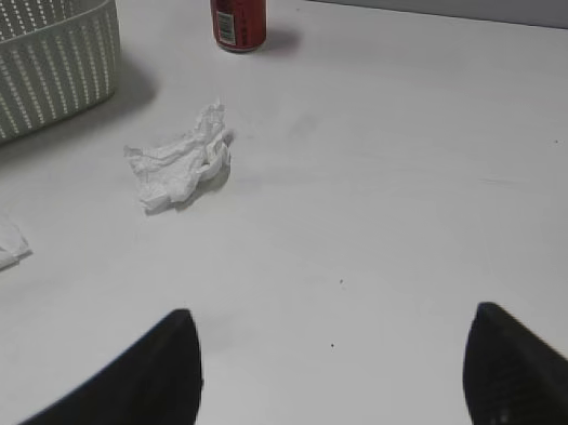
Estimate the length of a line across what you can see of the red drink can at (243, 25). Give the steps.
True size ≈ 5.4 cm
Edge pixels: (213, 25), (265, 25)
Size in pixels = 265 − 213 = 52 px
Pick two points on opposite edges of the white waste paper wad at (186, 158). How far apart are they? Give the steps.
True size ≈ 8.4 cm
Edge pixels: (138, 182), (225, 139)
Size in pixels = √((225 − 138)² + (182 − 139)²) = 97 px
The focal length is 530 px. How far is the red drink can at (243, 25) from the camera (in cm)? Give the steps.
Depth = focal length × true size ÷ size in pixels = 530 × 5.4 ÷ 52 = 55.0 cm
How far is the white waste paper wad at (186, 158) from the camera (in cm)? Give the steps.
Depth = focal length × true size ÷ size in pixels = 530 × 8.4 ÷ 97 = 45.9 cm
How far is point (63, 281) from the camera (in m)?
0.374
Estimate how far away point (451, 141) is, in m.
0.505
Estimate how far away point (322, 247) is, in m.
0.411
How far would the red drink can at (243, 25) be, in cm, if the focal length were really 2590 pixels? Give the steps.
Depth = focal length × true size ÷ size in pixels = 2590 × 5.4 ÷ 52 = 269.0 cm
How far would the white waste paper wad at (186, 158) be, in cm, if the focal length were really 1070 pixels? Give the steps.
Depth = focal length × true size ÷ size in pixels = 1070 × 8.4 ÷ 97 = 92.7 cm
